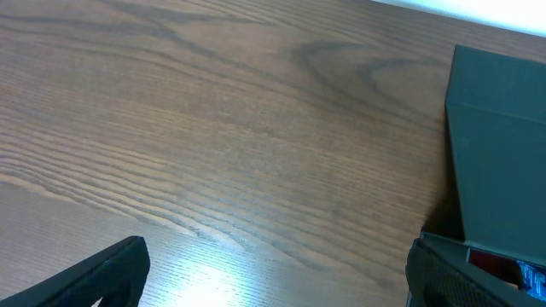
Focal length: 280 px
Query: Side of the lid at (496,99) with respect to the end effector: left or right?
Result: right
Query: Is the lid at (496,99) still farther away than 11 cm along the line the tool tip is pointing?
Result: yes
